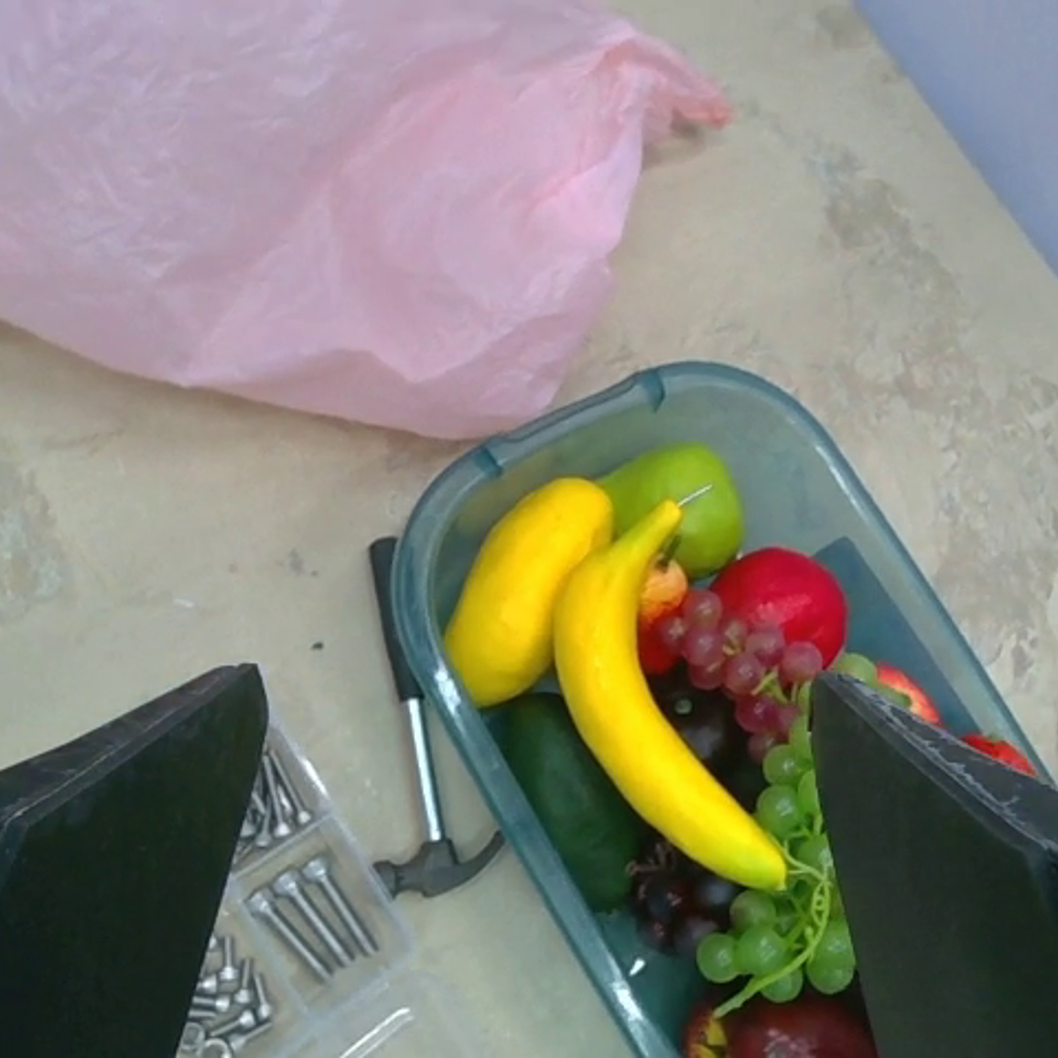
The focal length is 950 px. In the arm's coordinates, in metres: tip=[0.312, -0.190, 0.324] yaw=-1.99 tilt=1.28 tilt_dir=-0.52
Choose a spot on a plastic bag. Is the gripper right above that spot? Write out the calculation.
Plastic bag: pixel (285, 197)
Spot straight below the gripper: (327, 860)
Gap right in the picture ≈ -0.057 m
Gap up in the picture ≈ 0.257 m
Picture right, in the arm's axes = (cos(yaw), sin(yaw)) = (cos(-1.99), sin(-1.99)) = (-0.407, -0.913)
Picture up, in the arm's axes = (-sin(yaw), cos(yaw)) = (0.913, -0.407)
Move = gap right × picture right + gap up × picture up = -0.057 × (-0.407, -0.913) + 0.257 × (0.913, -0.407) = (0.258, -0.053) m
Goal = tip + move = (0.312, -0.190) + (0.258, -0.053) = (0.570, -0.243) m
Distance to move = √(0.258² + (-0.053)²) = 0.263 m
Lined up (within 0.02 m)? 0.263 ≥ 0.02, so no
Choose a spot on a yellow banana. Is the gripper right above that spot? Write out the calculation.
Yellow banana: pixel (668, 787)
Spot straight below the gripper: (327, 860)
Gap right in the picture ≈ 0.122 m
Gap up in the picture ≈ 0.025 m
Picture right, in the arm's axes = (cos(yaw), sin(yaw)) = (cos(-1.99), sin(-1.99)) = (-0.407, -0.913)
Picture up, in the arm's axes = (-sin(yaw), cos(yaw)) = (0.913, -0.407)
Move = gap right × picture right + gap up × picture up = 0.122 × (-0.407, -0.913) + 0.025 × (0.913, -0.407) = (-0.027, -0.122) m
Goal = tip + move = (0.312, -0.190) + (-0.027, -0.122) = (0.285, -0.312) m
Distance to move = √((-0.027)² + (-0.122)²) = 0.125 m
Lined up (within 0.02 m)? 0.125 ≥ 0.02, so no
